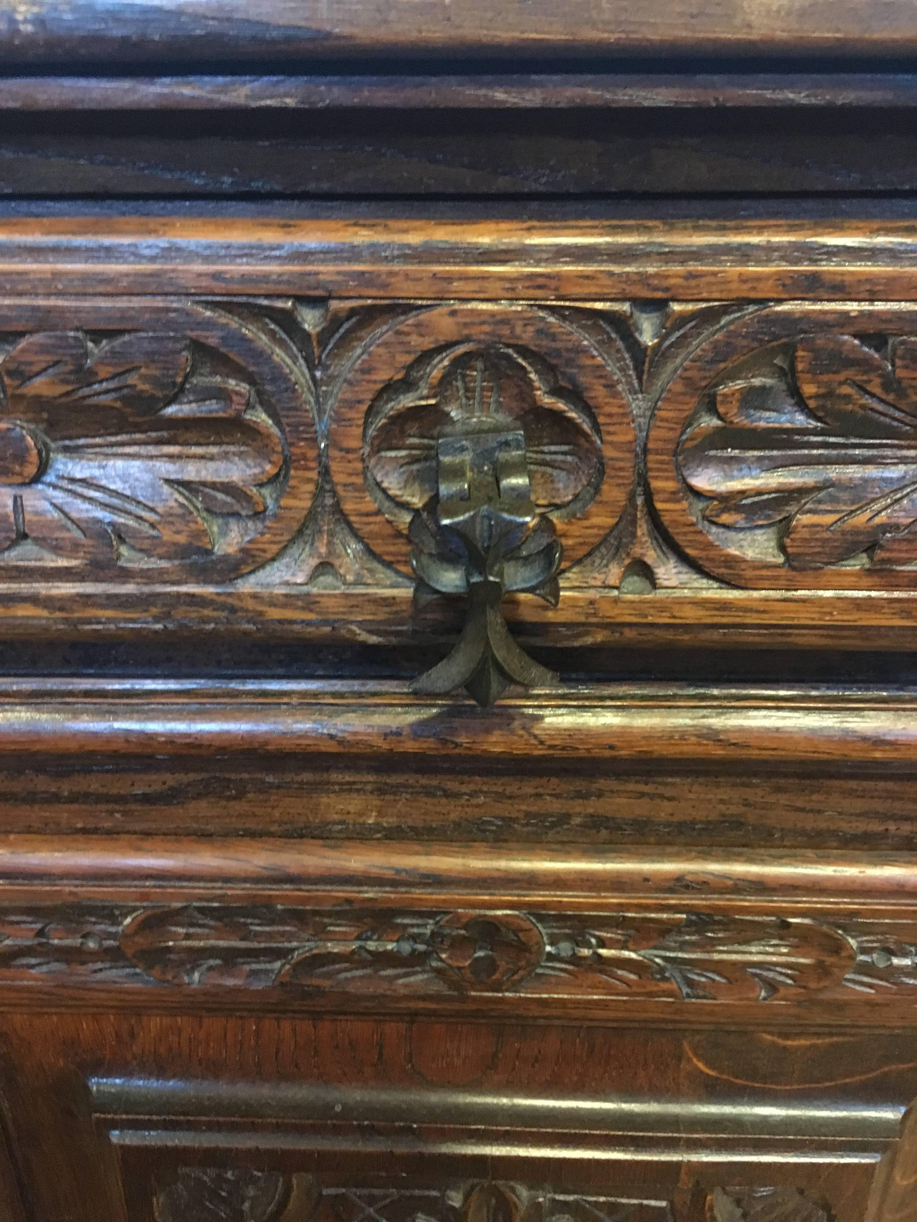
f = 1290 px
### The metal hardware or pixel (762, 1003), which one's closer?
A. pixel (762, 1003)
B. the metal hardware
B. the metal hardware

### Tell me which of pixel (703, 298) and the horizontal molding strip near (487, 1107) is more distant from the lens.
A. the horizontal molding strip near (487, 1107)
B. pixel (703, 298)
A. the horizontal molding strip near (487, 1107)

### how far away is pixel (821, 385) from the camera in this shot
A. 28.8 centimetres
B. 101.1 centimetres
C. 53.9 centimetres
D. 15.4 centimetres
A. 28.8 centimetres

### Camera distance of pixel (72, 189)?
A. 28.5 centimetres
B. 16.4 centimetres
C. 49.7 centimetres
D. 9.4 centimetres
A. 28.5 centimetres

